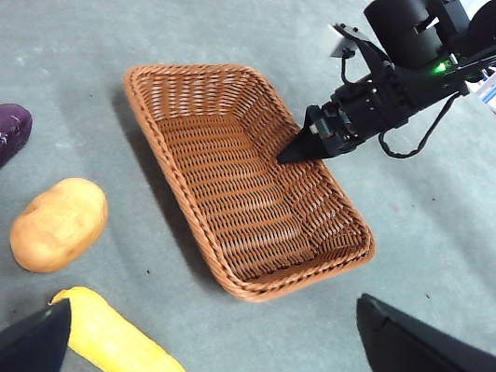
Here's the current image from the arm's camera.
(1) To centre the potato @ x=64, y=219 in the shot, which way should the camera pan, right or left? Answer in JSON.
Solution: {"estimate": "left"}
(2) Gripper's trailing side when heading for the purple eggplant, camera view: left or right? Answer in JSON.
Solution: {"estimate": "right"}
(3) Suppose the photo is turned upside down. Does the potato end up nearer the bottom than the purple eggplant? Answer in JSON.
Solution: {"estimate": "no"}
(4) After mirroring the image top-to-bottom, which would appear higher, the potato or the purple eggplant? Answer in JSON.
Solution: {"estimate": "the potato"}
